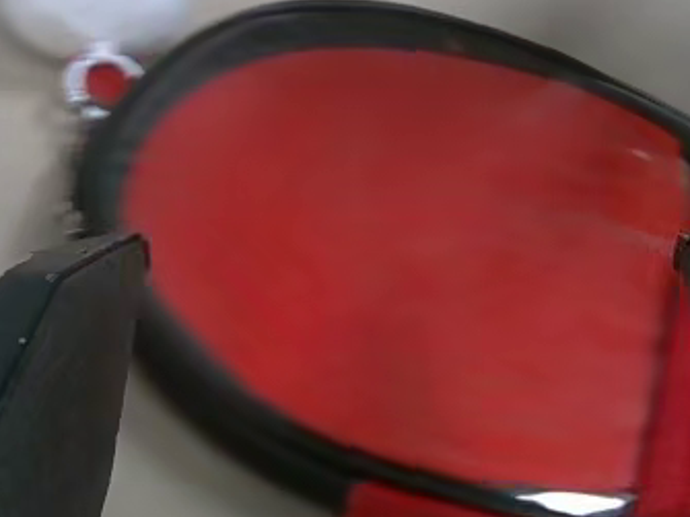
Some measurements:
Query: delta depth the point at x=252, y=25 vs the point at x=73, y=487 in mm? Use a full sentence.
Result: The point at x=252, y=25 is more remote from the camera than the point at x=73, y=487 by 179 millimetres.
Query: delta depth the point at x=503, y=60 vs the point at x=29, y=285 in mm? Use a full sentence.
Result: The point at x=503, y=60 is more remote from the camera than the point at x=29, y=285 by 189 millimetres.
Query: delta depth the point at x=50, y=31 vs the point at x=301, y=503 in mm? Use a full sentence.
Result: The point at x=50, y=31 is more remote from the camera than the point at x=301, y=503 by 67 millimetres.
Query: Along the viewing direction, how far away is the point at x=318, y=44 in mm? Use a full sentence.
Result: From the viewpoint of this photo, the point at x=318, y=44 is 256 millimetres away.
Query: If you stretched a string from the point at x=29, y=285 straight to the point at x=301, y=503, how long would it be in mm? Use a full sentence.
Result: A string stretched from the point at x=29, y=285 to the point at x=301, y=503 would measure 114 millimetres.
Query: What distance separates the point at x=50, y=31 from the point at x=73, y=487 in mm? Use a full sentence.
Result: From the point at x=50, y=31 to the point at x=73, y=487 it is 202 millimetres.
